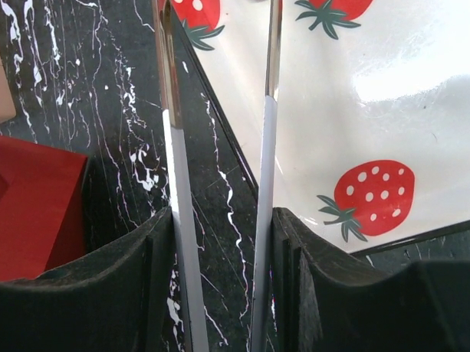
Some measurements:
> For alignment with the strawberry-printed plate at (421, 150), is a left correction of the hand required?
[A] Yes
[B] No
B
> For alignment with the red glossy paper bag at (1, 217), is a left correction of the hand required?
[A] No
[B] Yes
B
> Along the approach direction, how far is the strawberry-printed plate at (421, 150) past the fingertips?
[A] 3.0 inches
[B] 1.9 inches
B
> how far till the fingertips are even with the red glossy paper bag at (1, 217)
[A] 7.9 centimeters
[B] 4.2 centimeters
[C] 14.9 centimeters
A
